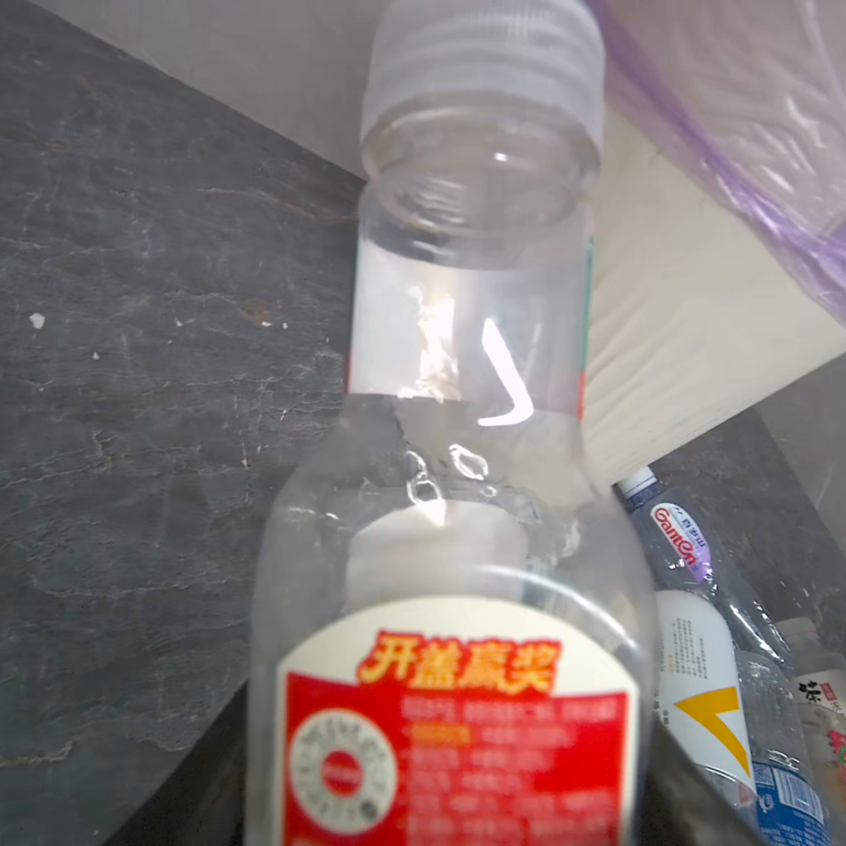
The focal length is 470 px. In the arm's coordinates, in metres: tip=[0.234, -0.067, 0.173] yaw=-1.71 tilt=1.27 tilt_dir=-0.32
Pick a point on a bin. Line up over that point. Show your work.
Bin: pixel (704, 330)
Going straight down, the gripper lands at: (236, 786)
Error right in the image ≈ 0.132 m
Error up in the image ≈ 0.148 m
Image right, in the arm's axes = (cos(yaw), sin(yaw)) = (cos(-1.71), sin(-1.71)) = (-0.139, -0.990)
Image up, in the arm's axes = (-sin(yaw), cos(yaw)) = (0.990, -0.139)
Move = error right × image right + error up × image up = 0.132 × (-0.139, -0.990) + 0.148 × (0.990, -0.139) = (0.128, -0.151) m
Target = tip + move = (0.234, -0.067) + (0.128, -0.151) = (0.362, -0.218) m
Length of the move = √(0.128² + (-0.151)²) = 0.198 m
Lined up already (within 0.02 m)? 0.198 ≥ 0.02, so no
